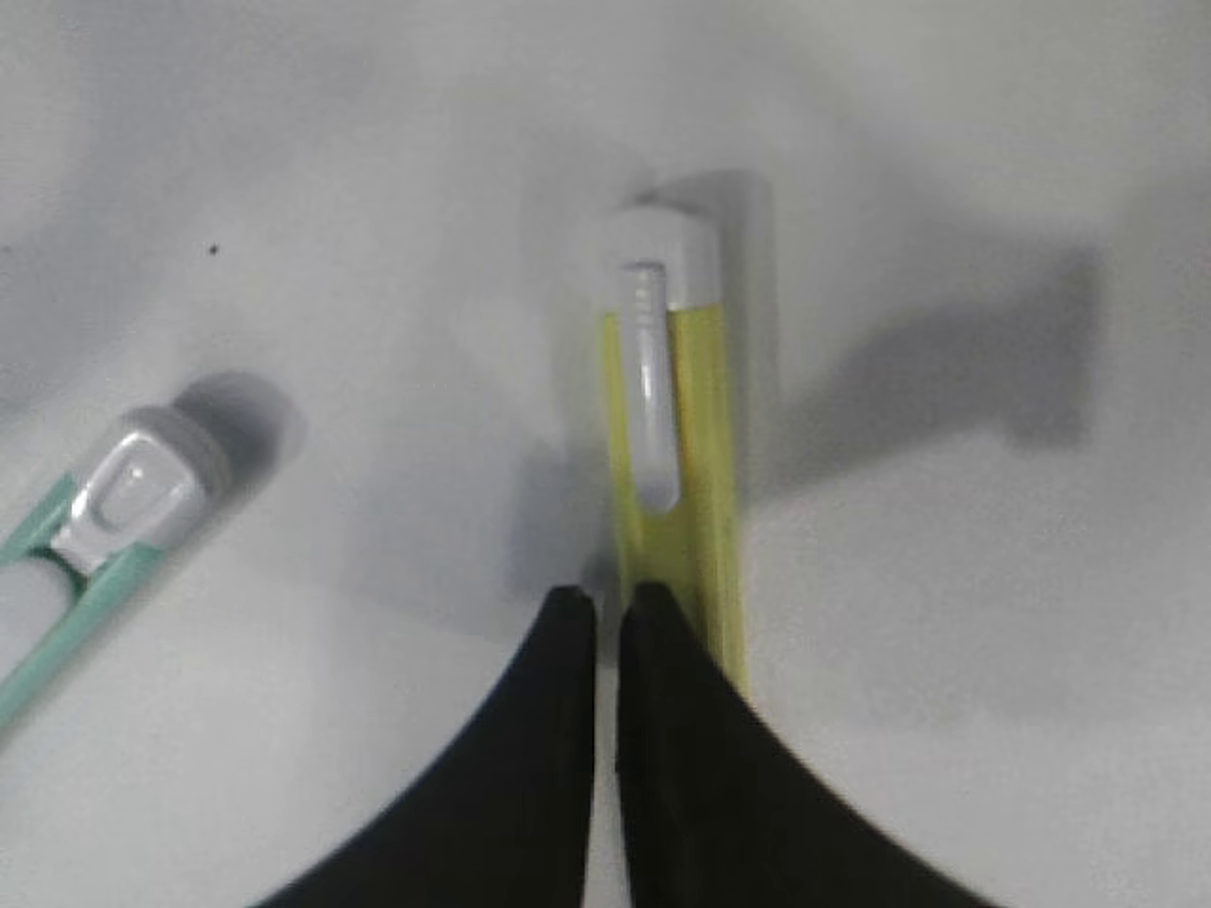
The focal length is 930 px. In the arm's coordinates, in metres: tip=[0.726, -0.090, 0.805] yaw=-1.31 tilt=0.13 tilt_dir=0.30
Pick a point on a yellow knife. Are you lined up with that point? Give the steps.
Yellow knife: pixel (676, 456)
Spot straight below the gripper: (598, 584)
Error right in the image ≈ 0.011 m
Error up in the image ≈ 0.020 m
Image right, in the arm's axes = (cos(yaw), sin(yaw)) = (cos(-1.31), sin(-1.31)) = (0.258, -0.966)
Image up, in the arm's axes = (-sin(yaw), cos(yaw)) = (0.966, 0.258)
Move = error right × image right + error up × image up = 0.011 × (0.258, -0.966) + 0.020 × (0.966, 0.258) = (0.022, -0.005) m
New position = tip + move = (0.726, -0.090) + (0.022, -0.005) = (0.748, -0.095) m
Distance to move = √(0.022² + (-0.005)²) = 0.023 m
Lined up (within 0.02 m)? 0.023 ≥ 0.02, so no
